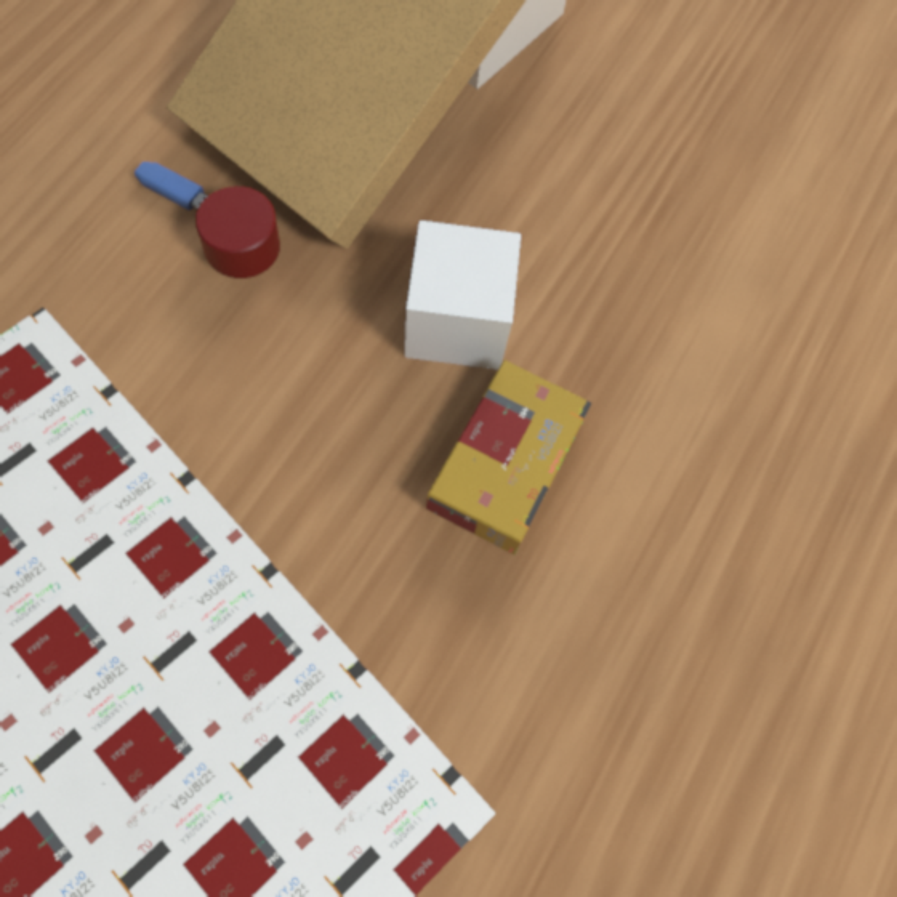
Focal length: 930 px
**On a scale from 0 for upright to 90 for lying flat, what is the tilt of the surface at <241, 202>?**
Approximately 90°.

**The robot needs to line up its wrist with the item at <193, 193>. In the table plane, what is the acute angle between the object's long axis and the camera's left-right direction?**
Approximately 29°.

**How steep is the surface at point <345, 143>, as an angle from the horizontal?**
Approximately 28°.

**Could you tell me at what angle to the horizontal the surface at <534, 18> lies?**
Approximately 90°.

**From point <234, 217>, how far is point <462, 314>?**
Approximately 5 inches.

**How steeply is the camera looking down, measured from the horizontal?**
Approximately 68°.

